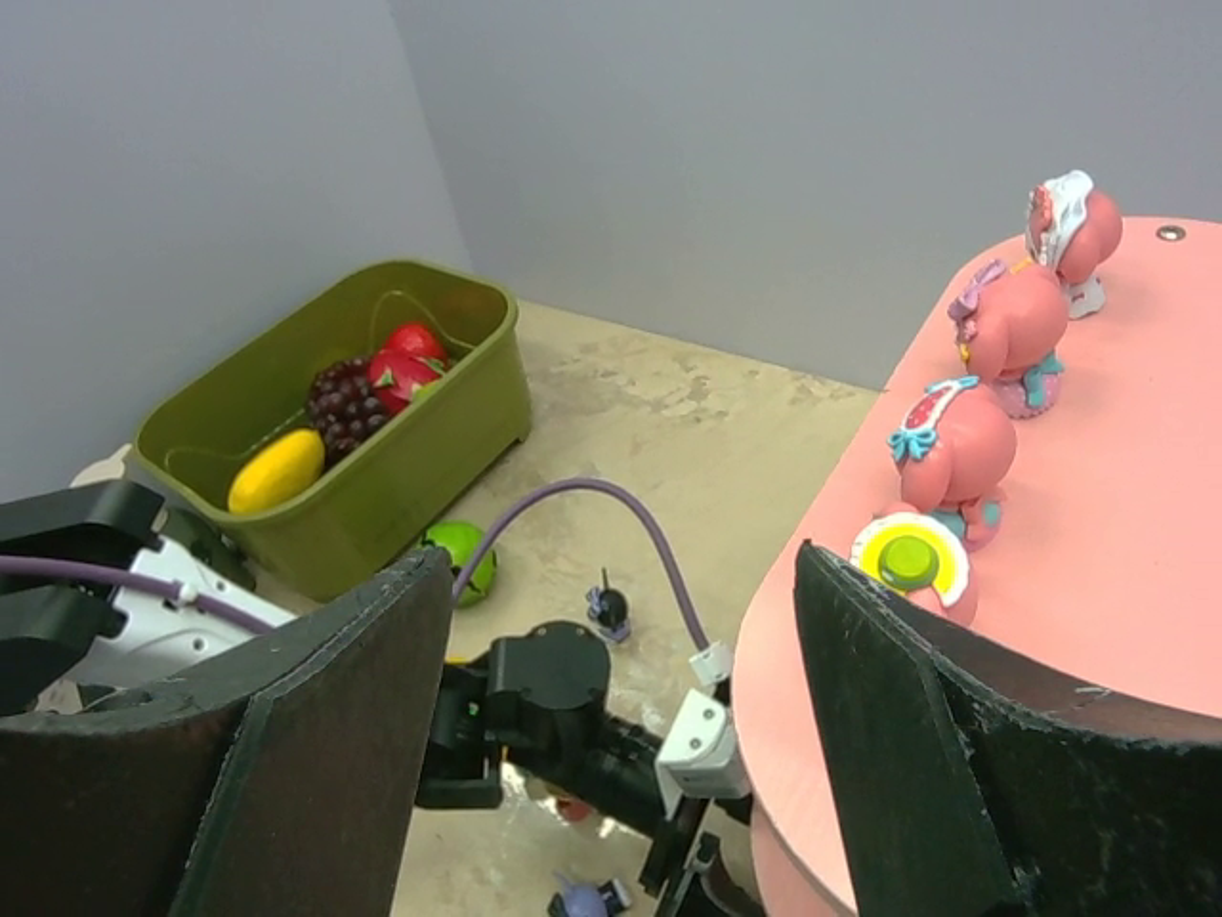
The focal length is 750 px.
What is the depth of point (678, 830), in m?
0.418
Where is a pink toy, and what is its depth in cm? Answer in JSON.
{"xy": [1012, 319], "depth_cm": 28.9}
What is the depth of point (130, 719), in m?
0.064
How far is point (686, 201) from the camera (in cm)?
84.2
